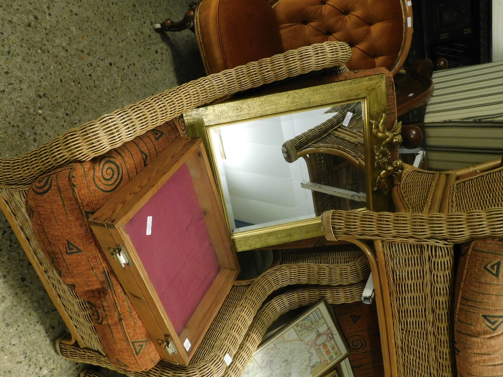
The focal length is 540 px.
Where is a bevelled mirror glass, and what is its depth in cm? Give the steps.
Pixel: (294, 158)
Opposite edges: (218, 188), (382, 121)
Size in the image = √((382 - 218)² + (188 - 121)²) = 177 px
True size ≈ 55.9 cm
Distance = focal length × true size / size in the image = 540 × 55.9 / 177 = 170.5 cm
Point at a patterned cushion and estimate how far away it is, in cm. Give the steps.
Pixel: (81, 246)
Opposite edges: (91, 161), (113, 364)
Size in the image = √((113 - 91)² + (364 - 161)²) = 204 px
True size ≈ 50.6 cm
Distance = focal length × true size / size in the image = 540 × 50.6 / 204 = 133.9 cm
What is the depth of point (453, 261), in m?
1.359
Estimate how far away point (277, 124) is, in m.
1.675
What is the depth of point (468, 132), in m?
2.150
